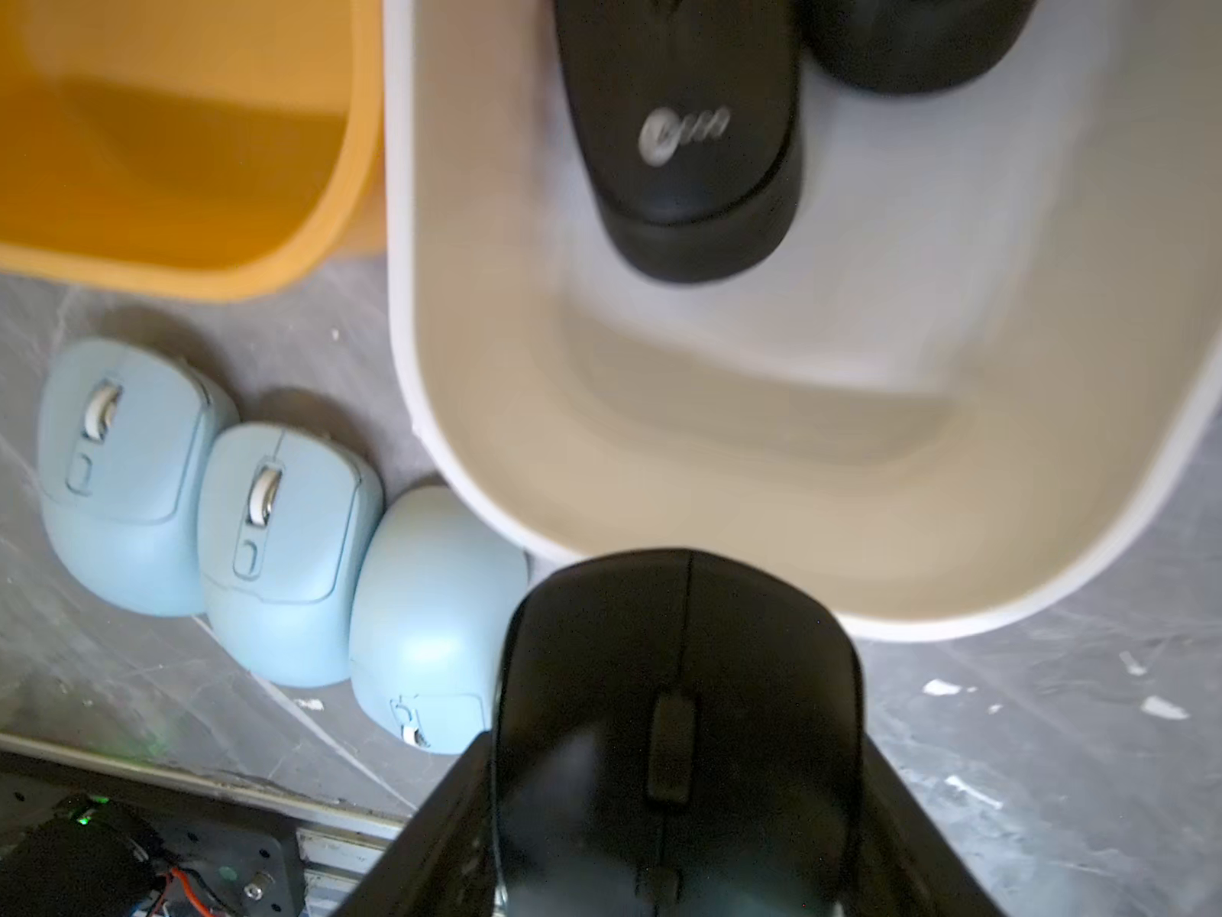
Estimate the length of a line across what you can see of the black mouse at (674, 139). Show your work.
Physical span ≈ 5.2 cm
Edge pixels: (578, 142), (800, 136)
Span in pixels = √((800 - 578)² + (142 - 136)²) = 222 px
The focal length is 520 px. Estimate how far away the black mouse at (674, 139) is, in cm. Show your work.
Depth = focal length · physical span / span in pixels = 520 · 5.2 / 222 = 12.2 cm
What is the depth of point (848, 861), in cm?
6.5
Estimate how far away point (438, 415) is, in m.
0.124
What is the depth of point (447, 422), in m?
0.127
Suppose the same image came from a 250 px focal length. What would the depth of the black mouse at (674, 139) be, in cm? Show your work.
Depth = focal length · physical span / span in pixels = 250 · 5.2 / 222 = 5.9 cm
